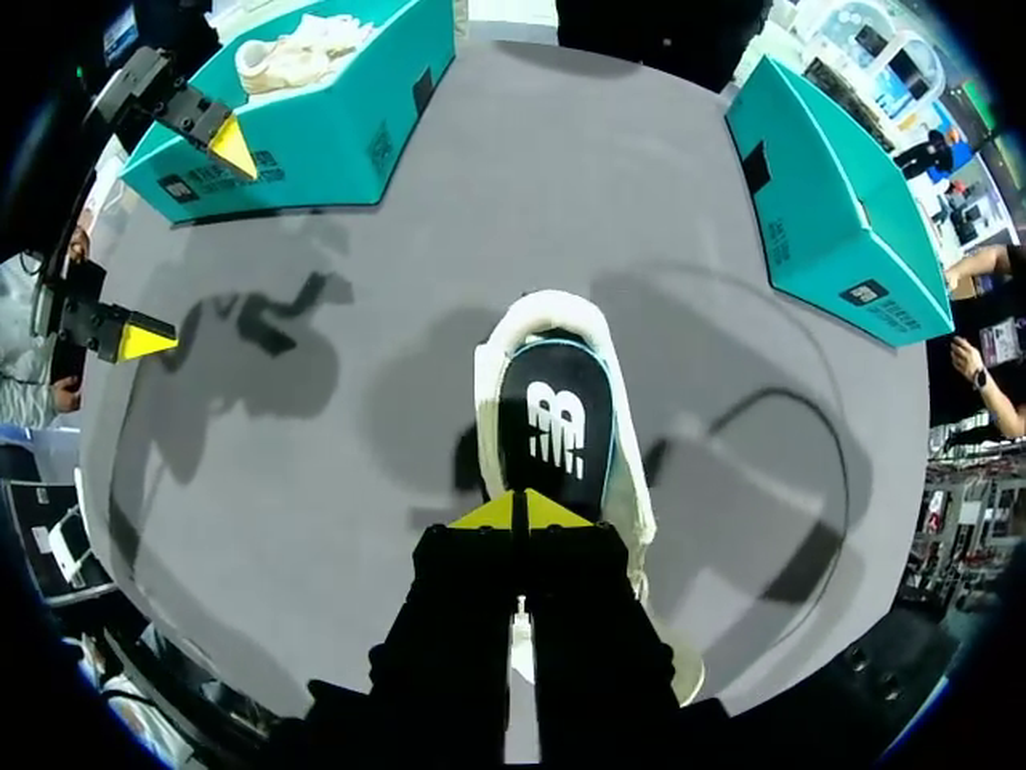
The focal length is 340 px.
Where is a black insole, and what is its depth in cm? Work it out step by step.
Position in the image: (553, 397)
Opposite edges: (499, 422), (611, 432)
Size in the image = sqrt((611 - 499)^2 + (432 - 422)^2) = 112 px
Real size: about 5.7 cm
Distance = focal length * real size / size in the image = 340 * 5.7 / 112 = 17.3 cm
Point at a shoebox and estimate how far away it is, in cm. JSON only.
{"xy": [326, 140], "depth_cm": 17.9}
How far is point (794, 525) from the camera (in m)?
0.243
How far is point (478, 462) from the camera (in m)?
0.239
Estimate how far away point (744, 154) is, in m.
0.298
